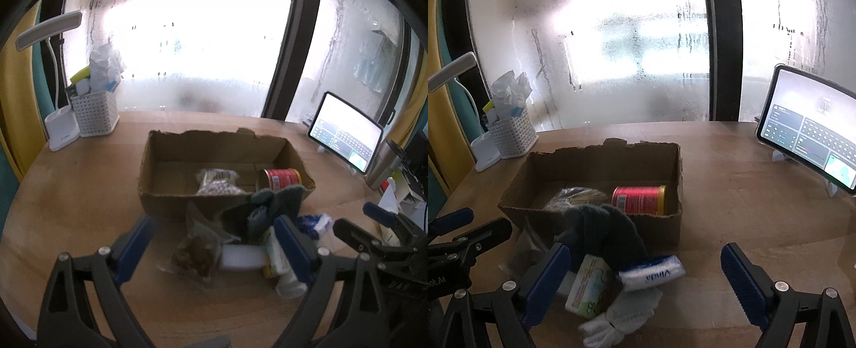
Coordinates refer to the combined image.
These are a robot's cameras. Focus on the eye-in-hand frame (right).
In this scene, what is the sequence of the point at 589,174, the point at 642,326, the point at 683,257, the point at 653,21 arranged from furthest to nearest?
1. the point at 653,21
2. the point at 589,174
3. the point at 683,257
4. the point at 642,326

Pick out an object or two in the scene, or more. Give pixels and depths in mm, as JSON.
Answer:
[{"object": "white perforated basket", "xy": [513, 136], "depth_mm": 411}, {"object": "stand", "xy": [778, 156], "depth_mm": 316}, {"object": "red can", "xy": [640, 199], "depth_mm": 219}, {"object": "open cardboard box", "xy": [664, 225], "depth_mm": 199}, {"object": "Vinda tissue pack", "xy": [652, 272], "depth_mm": 145}, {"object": "grey sock", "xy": [612, 231], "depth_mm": 192}]

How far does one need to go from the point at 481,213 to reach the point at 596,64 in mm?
446

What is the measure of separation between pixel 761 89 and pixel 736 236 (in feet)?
1.30

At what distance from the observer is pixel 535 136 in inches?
19.43

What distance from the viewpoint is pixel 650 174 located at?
0.31m

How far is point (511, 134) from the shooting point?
16.01 inches

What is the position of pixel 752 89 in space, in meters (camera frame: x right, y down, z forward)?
(0.276, -0.217, 0.417)

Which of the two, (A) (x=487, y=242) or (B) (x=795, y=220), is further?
(B) (x=795, y=220)

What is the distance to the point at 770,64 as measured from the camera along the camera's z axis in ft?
1.21

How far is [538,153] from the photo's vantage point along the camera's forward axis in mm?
308

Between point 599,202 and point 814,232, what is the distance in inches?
12.50

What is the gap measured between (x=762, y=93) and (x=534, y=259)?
1.889 ft

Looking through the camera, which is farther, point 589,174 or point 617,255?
point 589,174

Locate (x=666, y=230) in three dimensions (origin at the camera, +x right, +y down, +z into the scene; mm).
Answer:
(26, 60, 207)

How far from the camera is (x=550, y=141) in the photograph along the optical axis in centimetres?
48.8

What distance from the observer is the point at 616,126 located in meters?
0.49

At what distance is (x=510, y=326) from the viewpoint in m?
0.04
